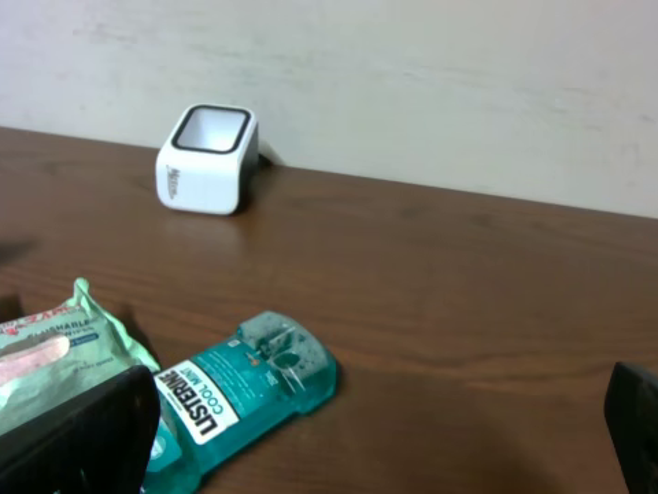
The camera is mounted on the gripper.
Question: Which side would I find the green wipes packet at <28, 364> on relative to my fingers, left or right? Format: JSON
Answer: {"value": "left"}

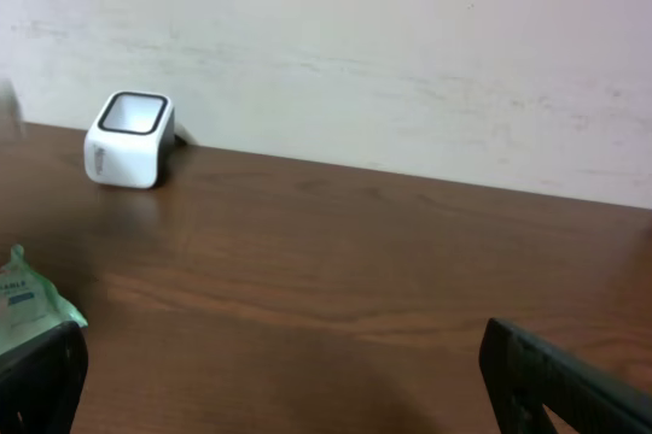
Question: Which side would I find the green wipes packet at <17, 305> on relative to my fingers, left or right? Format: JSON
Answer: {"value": "left"}

